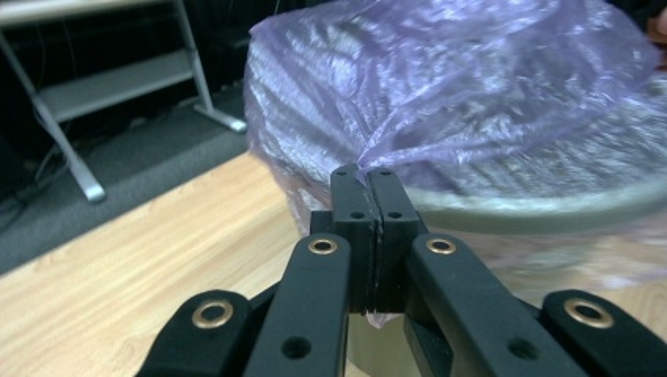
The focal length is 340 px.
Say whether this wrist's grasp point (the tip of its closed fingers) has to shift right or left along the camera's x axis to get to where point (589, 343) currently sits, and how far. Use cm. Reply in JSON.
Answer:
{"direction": "right", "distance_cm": 2.8}

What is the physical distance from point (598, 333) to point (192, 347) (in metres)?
0.061

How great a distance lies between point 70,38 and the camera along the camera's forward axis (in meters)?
1.551

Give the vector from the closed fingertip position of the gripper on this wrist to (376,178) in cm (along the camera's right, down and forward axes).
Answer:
(0.4, -0.5, -0.3)

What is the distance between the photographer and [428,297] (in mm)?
67

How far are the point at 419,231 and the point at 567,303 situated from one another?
0.111 ft

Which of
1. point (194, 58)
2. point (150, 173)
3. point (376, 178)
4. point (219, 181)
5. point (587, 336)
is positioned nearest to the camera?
point (587, 336)

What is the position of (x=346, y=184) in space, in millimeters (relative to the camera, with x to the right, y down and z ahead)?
(4, -1, 103)

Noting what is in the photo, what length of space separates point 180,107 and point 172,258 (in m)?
2.091

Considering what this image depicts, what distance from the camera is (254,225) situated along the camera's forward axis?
1.280ft

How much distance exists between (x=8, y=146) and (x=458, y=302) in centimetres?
176.1

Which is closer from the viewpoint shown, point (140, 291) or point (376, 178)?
point (376, 178)

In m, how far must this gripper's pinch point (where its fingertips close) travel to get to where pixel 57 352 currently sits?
0.320

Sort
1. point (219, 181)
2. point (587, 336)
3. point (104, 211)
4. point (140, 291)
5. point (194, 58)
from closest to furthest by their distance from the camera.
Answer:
1. point (587, 336)
2. point (140, 291)
3. point (219, 181)
4. point (104, 211)
5. point (194, 58)

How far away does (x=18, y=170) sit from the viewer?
1359 mm

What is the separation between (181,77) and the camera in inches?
74.69

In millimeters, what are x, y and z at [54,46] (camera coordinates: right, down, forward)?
(-1256, -641, 1523)

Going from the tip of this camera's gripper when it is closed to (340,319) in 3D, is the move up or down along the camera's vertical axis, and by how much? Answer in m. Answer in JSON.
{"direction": "down", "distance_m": 0.019}

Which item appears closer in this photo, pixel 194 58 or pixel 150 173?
pixel 150 173

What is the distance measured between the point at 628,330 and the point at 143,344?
32.6 centimetres

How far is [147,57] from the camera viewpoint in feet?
5.882

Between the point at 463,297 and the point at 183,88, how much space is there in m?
2.366

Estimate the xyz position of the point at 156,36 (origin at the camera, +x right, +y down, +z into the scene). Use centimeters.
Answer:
(-92.4, -79.4, 176.9)

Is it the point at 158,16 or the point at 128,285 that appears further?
the point at 158,16

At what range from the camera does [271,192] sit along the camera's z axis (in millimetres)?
436

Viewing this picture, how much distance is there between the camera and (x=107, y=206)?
1.447 m

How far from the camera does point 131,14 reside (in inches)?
64.99
